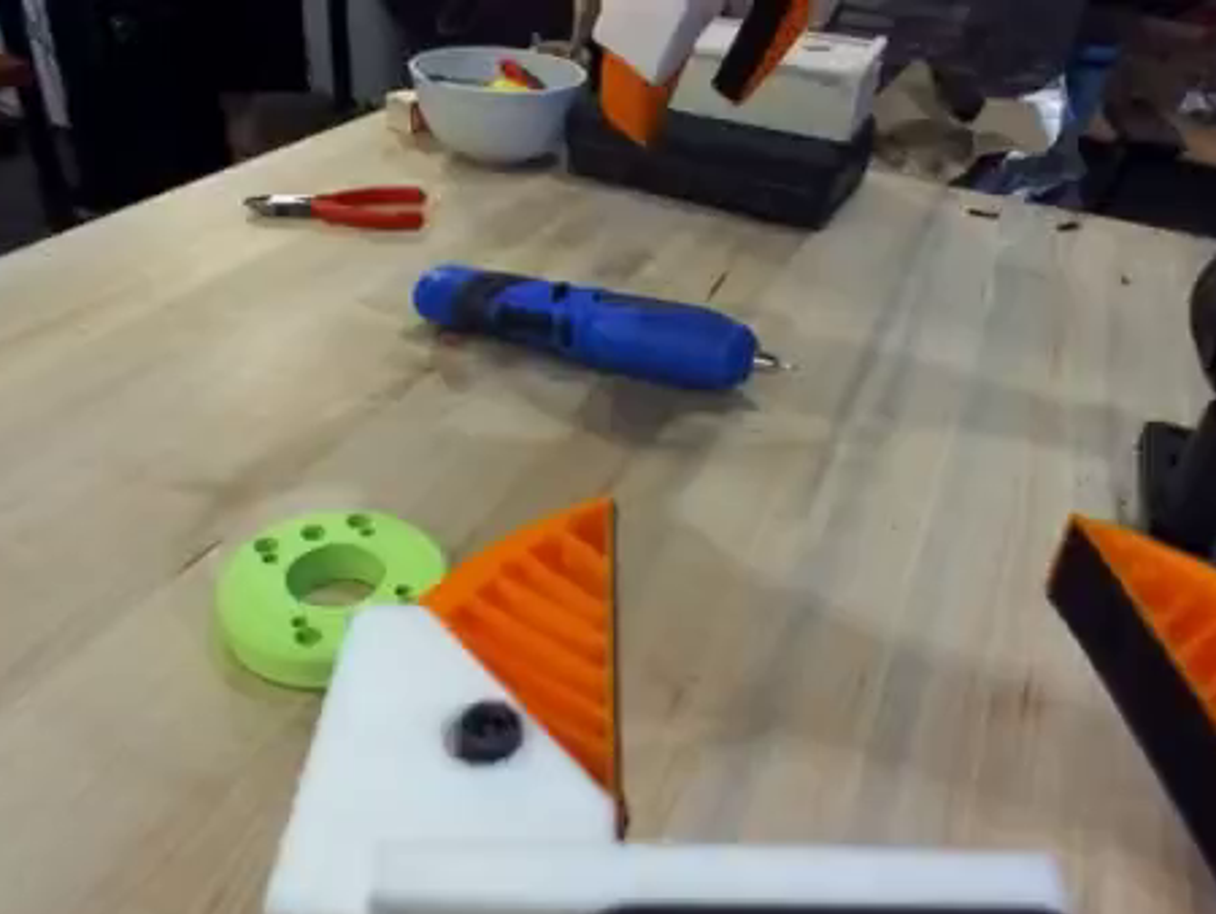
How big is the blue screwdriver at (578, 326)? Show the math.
Real size ≈ 22.6 cm
Endpoints: (413, 298), (786, 363)
Apparent size = √((786 - 413)² + (363 - 298)²) = 379 px
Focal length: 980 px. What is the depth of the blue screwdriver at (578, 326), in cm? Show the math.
Distance from the camera = focal length · real size / apparent size = 980 · 22.6 / 379 = 58.4 cm
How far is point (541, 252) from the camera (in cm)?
71.4
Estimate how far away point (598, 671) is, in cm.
15.0
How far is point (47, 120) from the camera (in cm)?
240.5
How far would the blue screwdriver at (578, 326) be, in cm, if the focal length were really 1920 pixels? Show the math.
Distance from the camera = focal length · real size / apparent size = 1920 · 22.6 / 379 = 114.5 cm
